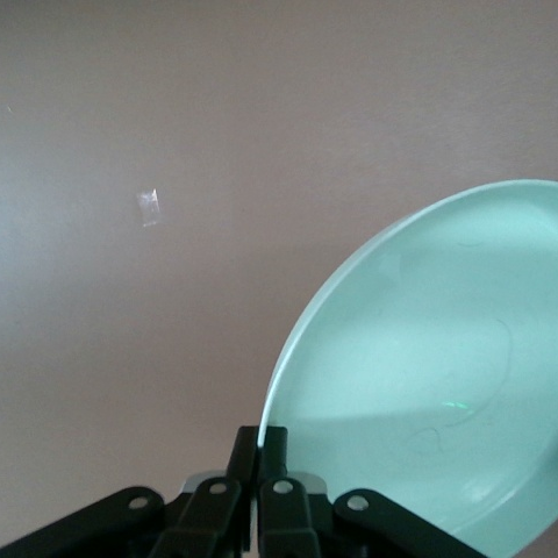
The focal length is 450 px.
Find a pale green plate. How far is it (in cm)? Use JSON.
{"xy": [457, 377], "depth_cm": 18.1}
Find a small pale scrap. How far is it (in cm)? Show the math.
Location: (148, 200)
Edges: (145, 191), (153, 223)
Apparent size = √((153 - 145)² + (223 - 191)²) = 33 px
Real size ≈ 3.0 cm
Depth = focal length × real size / apparent size = 450 × 3.0 / 33 = 40.9 cm
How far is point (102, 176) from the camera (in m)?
0.429
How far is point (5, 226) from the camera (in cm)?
50.5
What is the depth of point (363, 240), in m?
0.333
